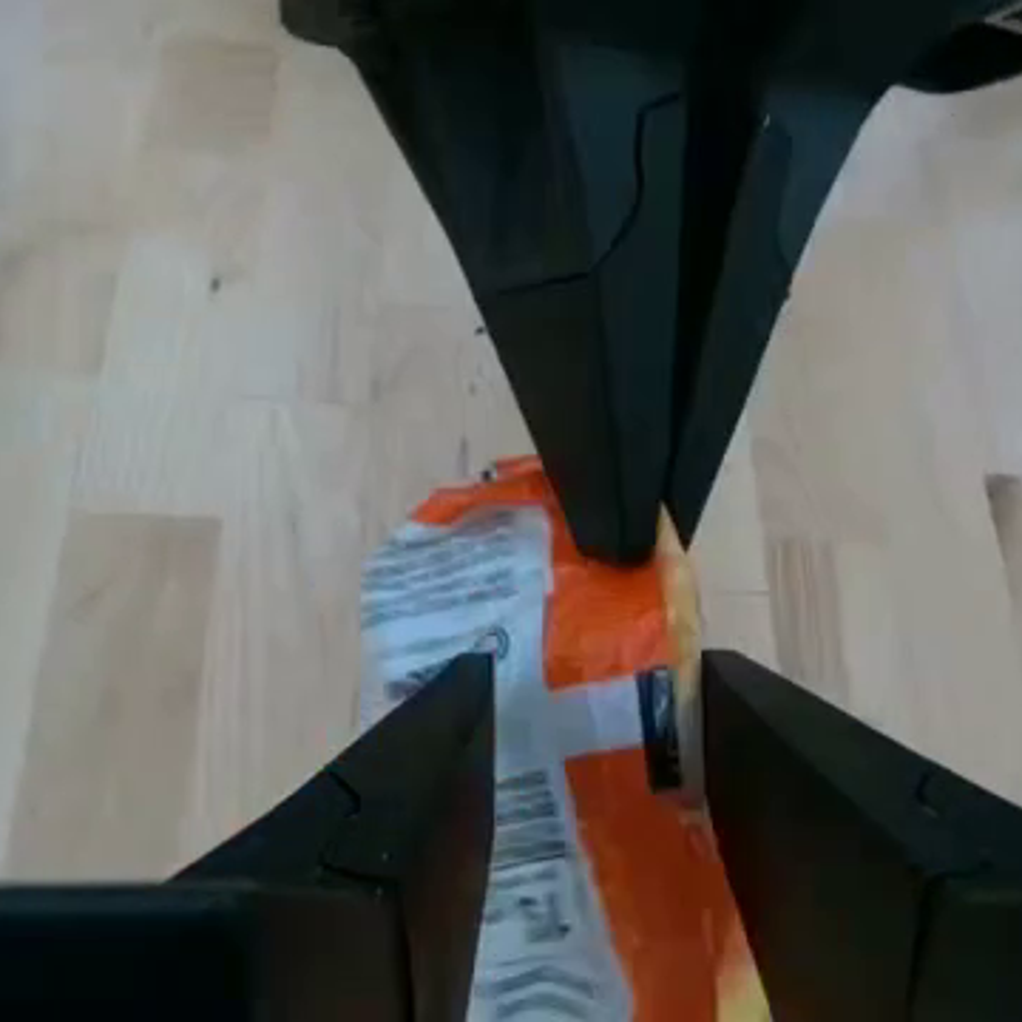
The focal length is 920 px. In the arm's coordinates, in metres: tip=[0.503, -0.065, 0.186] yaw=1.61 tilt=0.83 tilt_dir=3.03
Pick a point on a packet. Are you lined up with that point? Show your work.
Packet: pixel (526, 742)
Where the gripper would land, going straight down: (589, 681)
Error right in the picture: about -0.007 m
Error up in the picture: about -0.007 m
Picture right, in the arm's axes = (cos(yaw), sin(yaw)) = (cos(1.61), sin(1.61)) = (-0.039, 0.999)
Picture up, in the arm's axes = (-sin(yaw), cos(yaw)) = (-0.999, -0.039)
Move = error right * picture right + error up * picture up = -0.007 * (-0.039, 0.999) + (-0.007) * (-0.999, -0.039) = (0.007, -0.007) m
Target = tip + move = (0.503, -0.065) + (0.007, -0.007) = (0.510, -0.072) m
Distance to move = sqrt(0.007^2 + (-0.007)^2) = 0.010 m
Lined up (within 0.02 m)? 0.010 < 0.02, so yes
